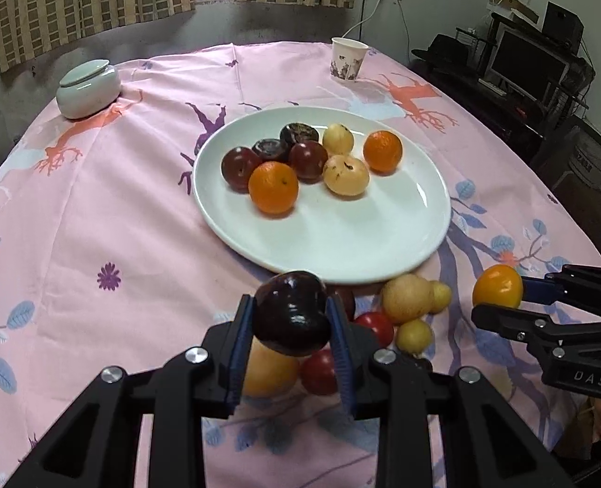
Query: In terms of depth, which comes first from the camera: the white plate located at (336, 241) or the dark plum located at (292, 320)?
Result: the dark plum
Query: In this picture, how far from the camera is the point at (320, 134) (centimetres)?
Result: 33.8 centimetres
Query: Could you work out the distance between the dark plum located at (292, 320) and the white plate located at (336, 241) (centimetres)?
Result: 14.8 centimetres
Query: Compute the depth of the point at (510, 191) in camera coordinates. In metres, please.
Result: 0.321 metres
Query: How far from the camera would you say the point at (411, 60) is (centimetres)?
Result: 118.0 centimetres
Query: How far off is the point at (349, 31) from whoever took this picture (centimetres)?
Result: 93.0 centimetres
